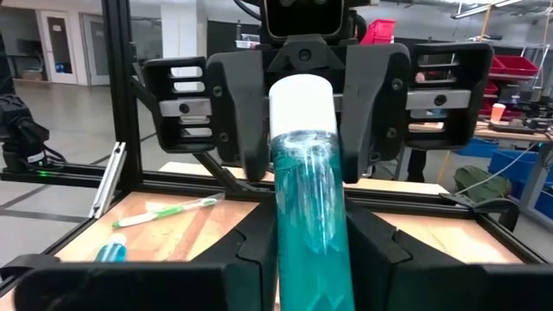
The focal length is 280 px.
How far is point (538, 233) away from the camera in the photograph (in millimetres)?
2127

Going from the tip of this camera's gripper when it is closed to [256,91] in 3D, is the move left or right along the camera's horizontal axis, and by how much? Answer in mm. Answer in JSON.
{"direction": "left", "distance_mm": 20}

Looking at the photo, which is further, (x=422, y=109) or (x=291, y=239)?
(x=422, y=109)

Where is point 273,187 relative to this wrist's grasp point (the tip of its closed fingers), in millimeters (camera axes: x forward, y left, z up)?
(498, 20, -50)

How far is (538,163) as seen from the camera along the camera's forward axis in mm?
2317

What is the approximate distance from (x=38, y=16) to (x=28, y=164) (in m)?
5.252

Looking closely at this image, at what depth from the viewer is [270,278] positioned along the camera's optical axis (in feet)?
0.230

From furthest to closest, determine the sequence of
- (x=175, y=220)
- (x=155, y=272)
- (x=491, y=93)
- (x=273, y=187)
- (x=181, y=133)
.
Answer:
(x=491, y=93) > (x=273, y=187) > (x=175, y=220) > (x=181, y=133) > (x=155, y=272)

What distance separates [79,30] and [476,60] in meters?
5.583

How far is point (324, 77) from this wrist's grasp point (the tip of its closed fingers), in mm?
80

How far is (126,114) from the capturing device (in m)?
0.534

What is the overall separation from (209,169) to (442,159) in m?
3.491

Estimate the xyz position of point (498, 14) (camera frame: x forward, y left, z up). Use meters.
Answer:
(3.936, -3.162, 2.035)

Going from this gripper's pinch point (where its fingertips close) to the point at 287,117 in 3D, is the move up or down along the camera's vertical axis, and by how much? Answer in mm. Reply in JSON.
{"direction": "up", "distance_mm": 31}

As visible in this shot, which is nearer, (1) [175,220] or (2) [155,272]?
(2) [155,272]

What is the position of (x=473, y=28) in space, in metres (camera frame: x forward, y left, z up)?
(4.055, -2.890, 1.881)

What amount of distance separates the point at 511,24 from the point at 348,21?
5.315 meters

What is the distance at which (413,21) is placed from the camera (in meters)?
4.100

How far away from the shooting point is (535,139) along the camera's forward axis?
1967mm

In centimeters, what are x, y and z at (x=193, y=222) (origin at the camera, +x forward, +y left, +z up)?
(49.5, 14.9, -11.7)

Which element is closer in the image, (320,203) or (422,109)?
(320,203)

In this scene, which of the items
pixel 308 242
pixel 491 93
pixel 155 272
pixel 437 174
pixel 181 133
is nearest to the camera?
pixel 155 272

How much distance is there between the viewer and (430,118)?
0.525 ft

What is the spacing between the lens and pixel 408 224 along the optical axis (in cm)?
54.0

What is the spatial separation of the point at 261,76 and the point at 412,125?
0.310 ft

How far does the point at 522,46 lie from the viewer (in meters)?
3.948

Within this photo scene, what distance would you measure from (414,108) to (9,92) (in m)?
0.704
